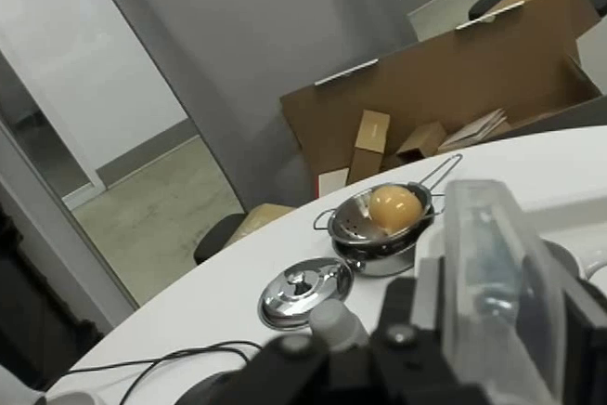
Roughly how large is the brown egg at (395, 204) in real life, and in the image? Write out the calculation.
Physical span ≈ 4.6 cm
Edges: (377, 224), (410, 190)
Span in the image = √((410 − 377)² + (224 − 190)²) = 47 px
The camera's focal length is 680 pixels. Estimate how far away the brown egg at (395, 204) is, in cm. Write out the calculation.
Depth = focal length × physical span ÷ span in the image = 680 × 4.6 ÷ 47 = 66.6 cm
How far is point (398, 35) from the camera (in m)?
1.241
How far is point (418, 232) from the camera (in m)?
0.629
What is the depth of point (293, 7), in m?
1.115
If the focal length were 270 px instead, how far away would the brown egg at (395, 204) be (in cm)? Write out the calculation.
Depth = focal length × physical span ÷ span in the image = 270 × 4.6 ÷ 47 = 26.4 cm
